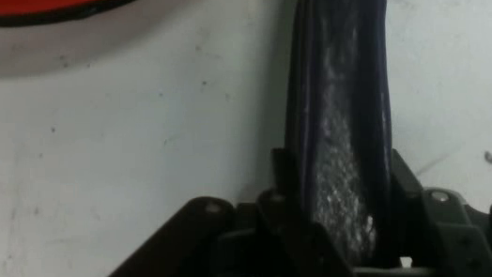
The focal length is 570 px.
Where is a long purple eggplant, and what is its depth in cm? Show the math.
Position in the image: (339, 113)
Edge pixels: (293, 57), (385, 58)
Apparent size = sqrt((385 - 293)**2 + (58 - 57)**2) = 92 px
Real size ~ 2.8 cm
Distance = focal length * real size / apparent size = 570 * 2.8 / 92 = 17.3 cm
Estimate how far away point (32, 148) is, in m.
0.234
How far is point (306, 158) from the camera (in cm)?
15.9
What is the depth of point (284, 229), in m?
0.115
